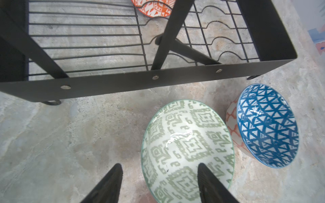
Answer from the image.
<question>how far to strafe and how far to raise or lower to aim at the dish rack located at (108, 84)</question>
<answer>left by 2.2in, up by 1.9in</answer>
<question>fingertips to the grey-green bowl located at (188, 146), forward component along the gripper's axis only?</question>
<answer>about 2.9in</answer>
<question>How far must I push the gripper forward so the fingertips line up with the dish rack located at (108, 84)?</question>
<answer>about 2.6in</answer>
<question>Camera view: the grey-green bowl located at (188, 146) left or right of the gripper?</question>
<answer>right</answer>
